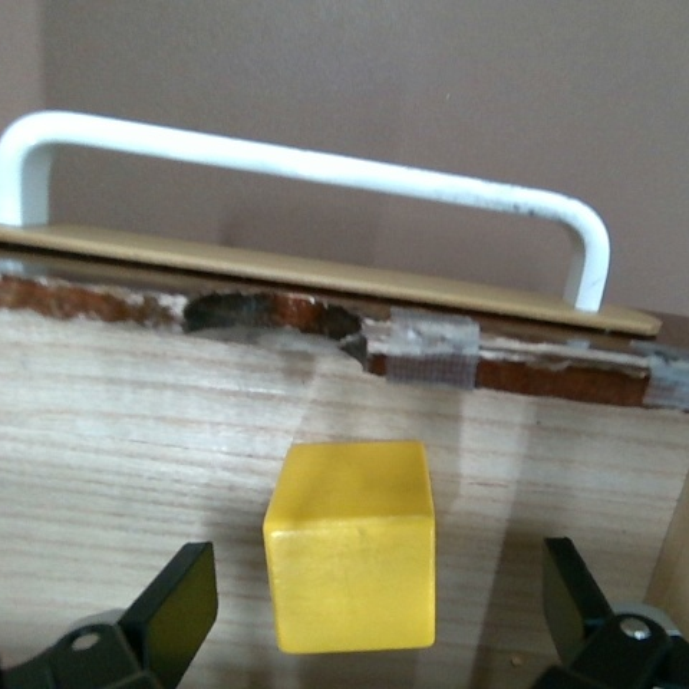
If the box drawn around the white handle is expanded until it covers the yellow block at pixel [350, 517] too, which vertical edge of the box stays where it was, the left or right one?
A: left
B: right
A: left

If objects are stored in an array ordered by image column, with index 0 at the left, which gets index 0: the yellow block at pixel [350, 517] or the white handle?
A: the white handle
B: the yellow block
A: the white handle

